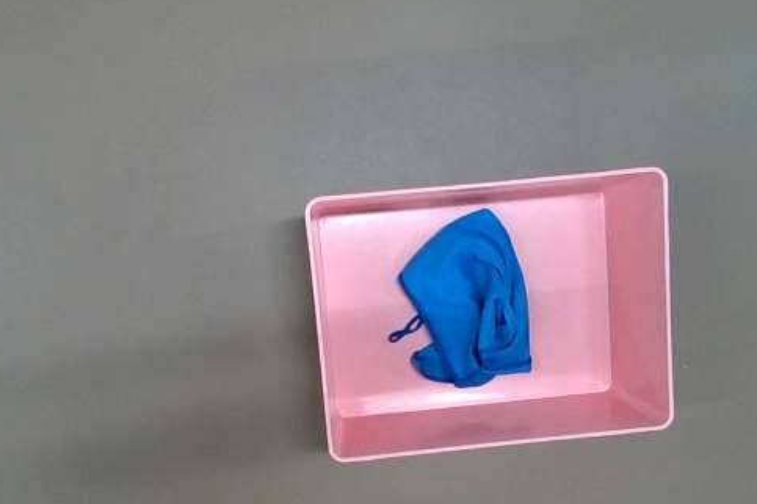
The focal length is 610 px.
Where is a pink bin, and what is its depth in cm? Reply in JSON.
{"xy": [588, 234], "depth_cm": 63.8}
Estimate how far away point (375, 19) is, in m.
0.605
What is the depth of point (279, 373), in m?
0.647
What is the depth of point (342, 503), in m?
0.665
